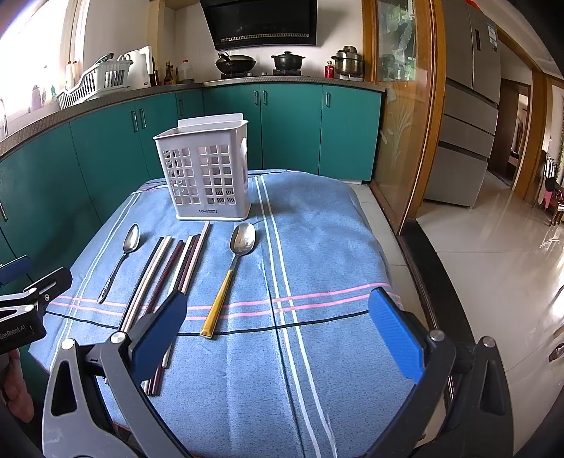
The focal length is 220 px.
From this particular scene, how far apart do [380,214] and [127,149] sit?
4.648ft

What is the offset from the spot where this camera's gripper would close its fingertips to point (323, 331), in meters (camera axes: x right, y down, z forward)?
(0.045, 0.069, 0.074)

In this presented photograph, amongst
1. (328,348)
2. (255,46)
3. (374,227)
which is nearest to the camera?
(328,348)

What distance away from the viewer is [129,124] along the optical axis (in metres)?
0.673

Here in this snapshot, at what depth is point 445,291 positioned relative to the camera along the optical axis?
0.762m

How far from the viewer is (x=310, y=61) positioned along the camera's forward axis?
1.454 meters

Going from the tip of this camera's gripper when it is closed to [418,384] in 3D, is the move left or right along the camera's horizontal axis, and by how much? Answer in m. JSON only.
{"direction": "right", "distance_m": 0.040}

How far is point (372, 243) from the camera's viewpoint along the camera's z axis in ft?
1.027

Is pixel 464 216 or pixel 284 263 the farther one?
pixel 464 216

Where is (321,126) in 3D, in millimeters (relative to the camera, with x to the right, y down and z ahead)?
(294, -704, 1362)

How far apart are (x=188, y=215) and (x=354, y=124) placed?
1367mm

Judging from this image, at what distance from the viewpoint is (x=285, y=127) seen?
139.0 cm

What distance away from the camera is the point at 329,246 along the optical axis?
1.010 ft

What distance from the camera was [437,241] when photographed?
1055 mm

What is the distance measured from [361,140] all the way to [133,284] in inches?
61.37

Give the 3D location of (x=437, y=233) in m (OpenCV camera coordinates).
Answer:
(1.014, 0.032, 1.116)

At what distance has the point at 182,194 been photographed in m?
0.336

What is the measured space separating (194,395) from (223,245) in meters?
0.212

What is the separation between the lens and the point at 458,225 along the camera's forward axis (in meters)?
1.181

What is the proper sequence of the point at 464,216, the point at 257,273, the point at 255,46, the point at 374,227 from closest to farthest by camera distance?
the point at 257,273, the point at 374,227, the point at 464,216, the point at 255,46

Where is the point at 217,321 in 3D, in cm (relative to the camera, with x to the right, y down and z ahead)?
(-6.6, 10.1, 21.4)

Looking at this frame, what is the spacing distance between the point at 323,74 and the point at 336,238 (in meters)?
1.831

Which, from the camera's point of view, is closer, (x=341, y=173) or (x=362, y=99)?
(x=362, y=99)

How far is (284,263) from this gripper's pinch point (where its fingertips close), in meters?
0.155

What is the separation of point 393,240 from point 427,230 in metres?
0.317

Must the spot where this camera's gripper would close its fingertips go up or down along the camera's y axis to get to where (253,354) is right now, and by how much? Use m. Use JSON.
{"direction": "down", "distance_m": 0.085}

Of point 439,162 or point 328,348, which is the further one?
point 439,162
